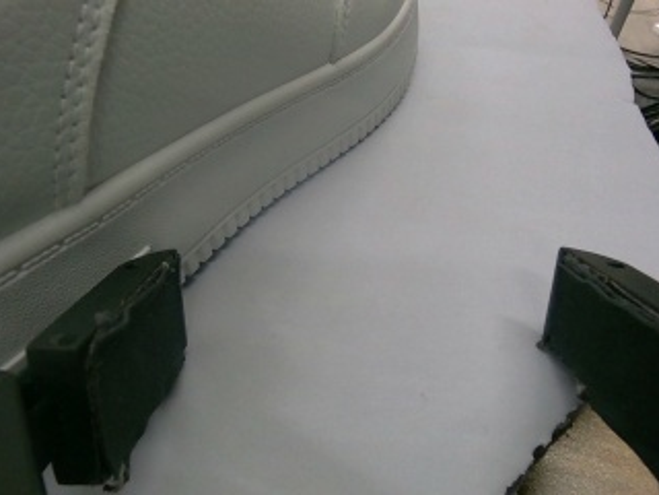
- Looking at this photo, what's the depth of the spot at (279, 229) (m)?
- Looks like 0.130 m.
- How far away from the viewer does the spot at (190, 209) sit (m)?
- I'd say 0.107 m.
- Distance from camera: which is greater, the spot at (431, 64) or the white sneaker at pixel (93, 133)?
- The spot at (431, 64), I'd say.
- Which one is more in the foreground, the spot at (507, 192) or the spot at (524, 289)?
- The spot at (524, 289) is in front.
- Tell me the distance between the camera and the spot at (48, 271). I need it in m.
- 0.081 m or so.
